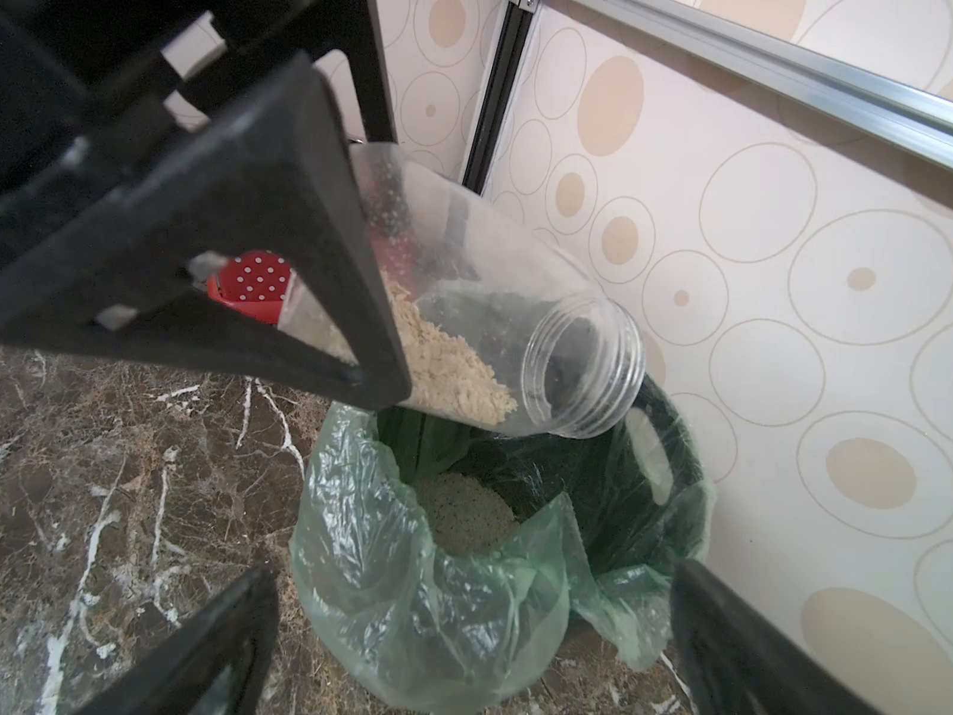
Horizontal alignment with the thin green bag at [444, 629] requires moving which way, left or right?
Left

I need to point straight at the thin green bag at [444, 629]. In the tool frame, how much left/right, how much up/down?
10 millimeters left; 49 millimeters down

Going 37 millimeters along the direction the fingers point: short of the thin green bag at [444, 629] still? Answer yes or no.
No

